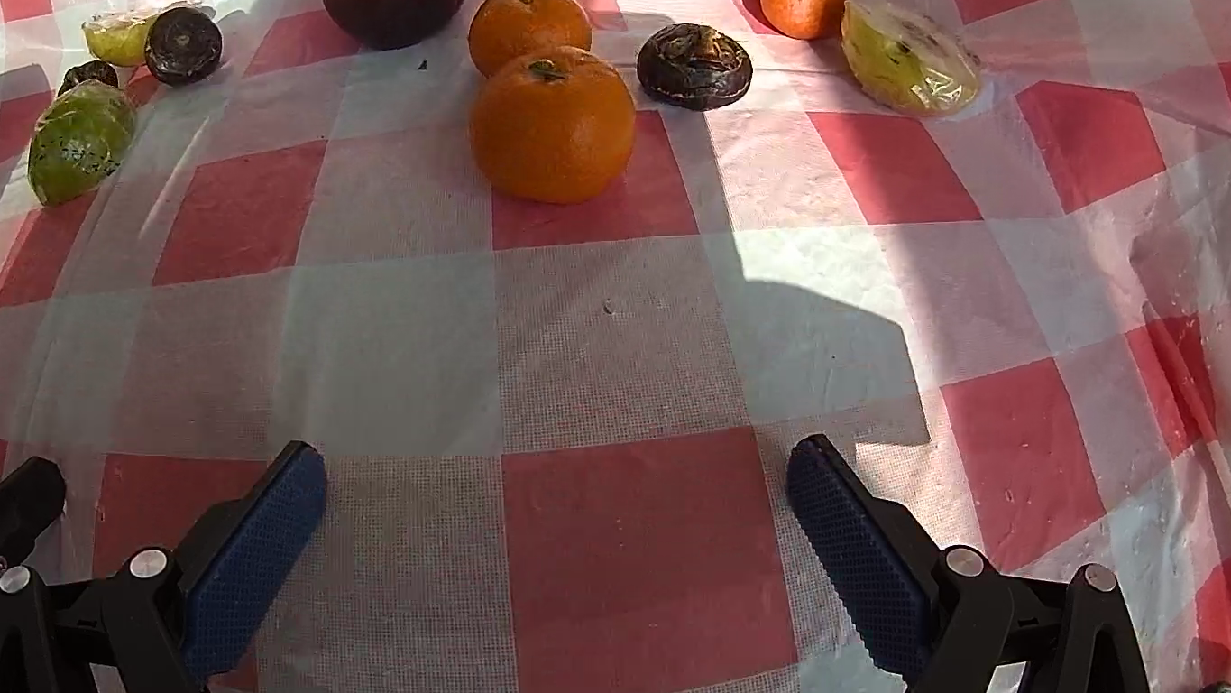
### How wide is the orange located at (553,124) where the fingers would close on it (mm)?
approx. 44 millimeters

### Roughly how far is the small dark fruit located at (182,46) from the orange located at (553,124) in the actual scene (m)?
approx. 0.193 meters

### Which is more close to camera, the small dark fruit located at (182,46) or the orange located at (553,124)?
the orange

